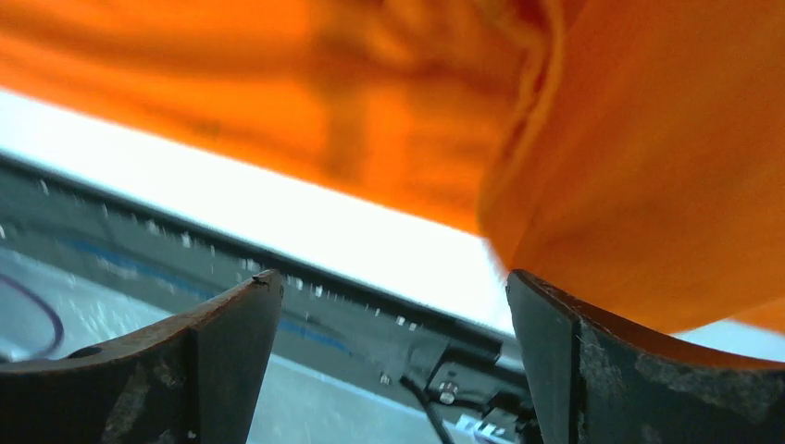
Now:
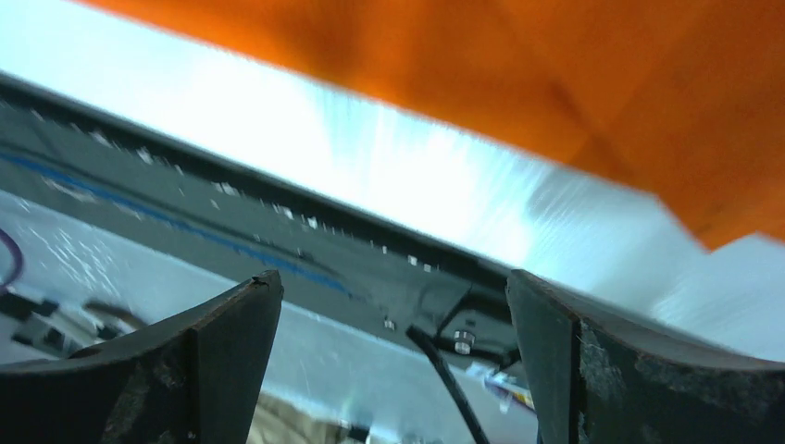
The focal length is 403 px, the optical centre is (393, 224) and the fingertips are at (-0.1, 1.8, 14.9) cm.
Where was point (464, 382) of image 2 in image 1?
[456, 436]
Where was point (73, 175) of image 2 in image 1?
[123, 254]
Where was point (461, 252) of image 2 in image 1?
[440, 314]
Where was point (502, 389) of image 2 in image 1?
[490, 442]
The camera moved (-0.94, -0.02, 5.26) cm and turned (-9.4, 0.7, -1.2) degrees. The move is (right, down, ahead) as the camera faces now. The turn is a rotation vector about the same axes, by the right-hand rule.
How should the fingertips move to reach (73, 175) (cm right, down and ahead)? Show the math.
In image 1: (123, 254)
Lens distortion: small
With the camera's turn undone = (123, 254) rotated by (9.4, -0.7, 1.2) degrees = (115, 182)
Disparity in x = 115 − 73 = 42 px
Pixels from centre = 115 − 393 = -278 px
Depth = (focal length × move right − pixels from centre × move ahead) / disparity = (403 × (-0.94) − (-278) × 5.26) / 42 = (-378.82 − (-1462.28)) / 42 = 1083.46 / 42 = 25.8 cm
Right of the camera = (x − centre x) × depth / focal length = (73 − 393) × 25.8 / 403 = -20.5 cm
Down from the camera = (y − centre y) × depth / focal length = (175 − 224) × 25.8 / 403 = -3.1 cm
Offset = (right, down, depth) − fingertips = (-20.5, -3.1, 25.8) − (-0.1, 1.8, 14.9) = (-20.4, -4.9, 10.9) cm
Between the fingers? no
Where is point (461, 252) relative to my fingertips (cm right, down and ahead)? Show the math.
In image 1: (440, 314)
Lens distortion: small
With the camera's turn undone = (440, 314) rotated by (9.4, -0.7, 1.2) degrees = (433, 247)
Disparity in x = 433 − 461 = -28 px
Pixels from centre = 433 − 393 = 40 px
Depth = (focal length × move right − pixels from centre × move ahead) / disparity = (403 × (-0.94) − 40 × 5.26) / (-28) = (-378.82 − 210.4) / (-28) = -589.22 / (-28) = 21.0 cm
Right of the camera = (x − centre x) × depth / focal length = (461 − 393) × 21.0 / 403 = 3.5 cm
Down from the camera = (y − centre y) × depth / focal length = (252 − 224) × 21.0 / 403 = 1.5 cm
Offset = (right, down, depth) − fingertips = (3.5, 1.5, 21.0) − (-0.1, 1.8, 14.9) = (3.6, -0.3, 6.1) cm
Between the fingers? no
